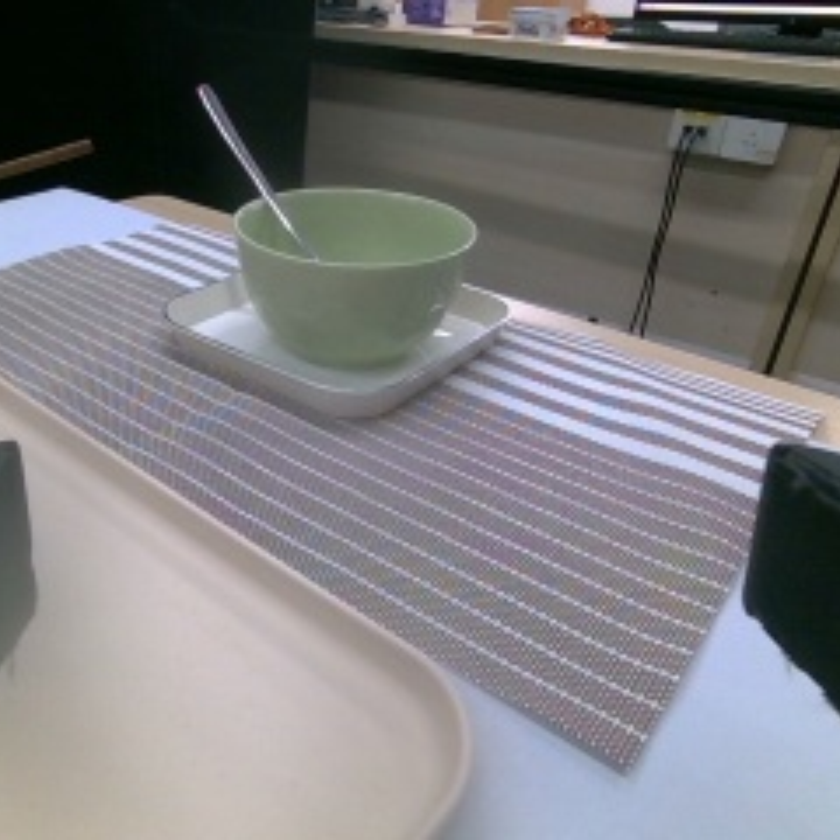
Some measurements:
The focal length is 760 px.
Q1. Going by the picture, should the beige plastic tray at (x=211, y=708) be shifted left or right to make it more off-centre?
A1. left

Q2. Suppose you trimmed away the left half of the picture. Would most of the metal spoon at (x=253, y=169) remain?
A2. no

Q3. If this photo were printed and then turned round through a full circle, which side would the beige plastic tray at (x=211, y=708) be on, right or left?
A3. left

